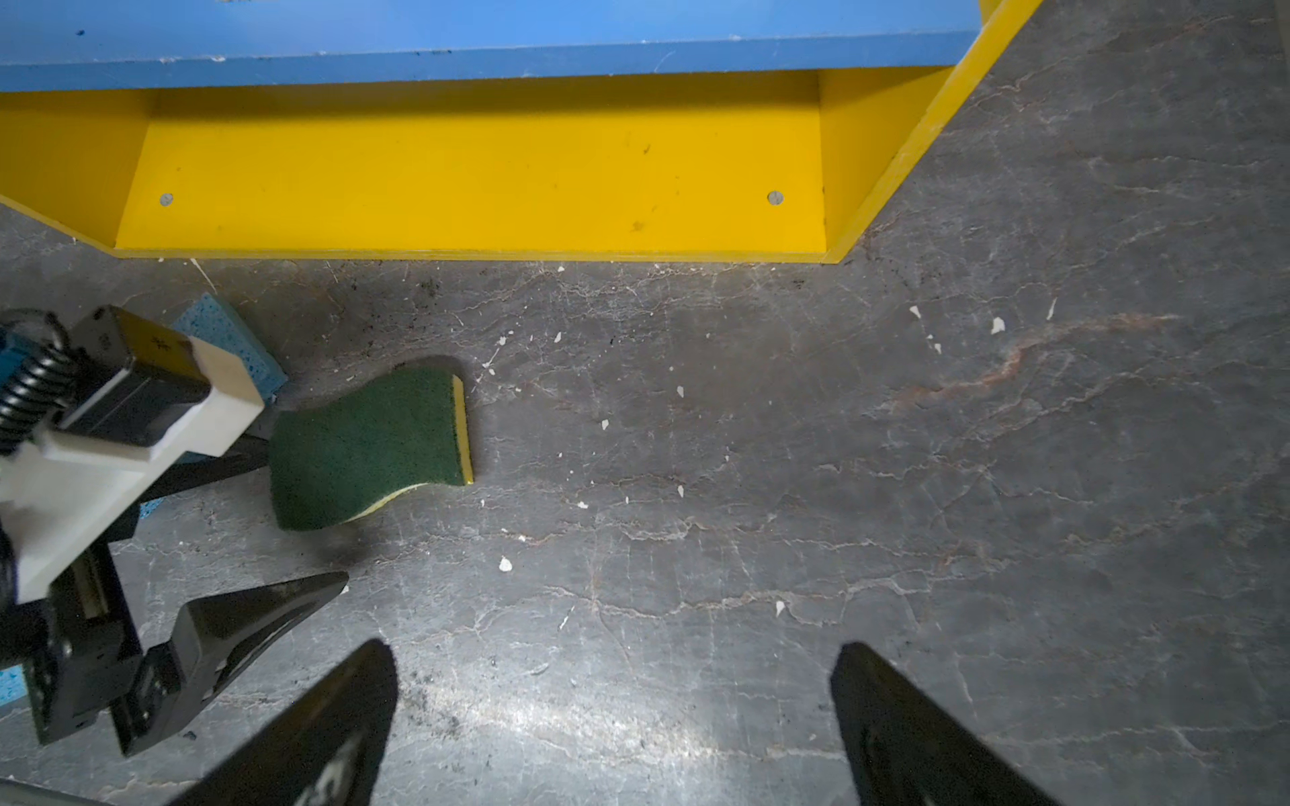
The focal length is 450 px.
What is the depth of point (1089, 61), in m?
0.305
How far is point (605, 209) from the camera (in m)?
0.295
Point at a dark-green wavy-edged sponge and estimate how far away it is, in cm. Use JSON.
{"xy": [378, 443], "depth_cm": 26.1}
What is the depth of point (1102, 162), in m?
0.290
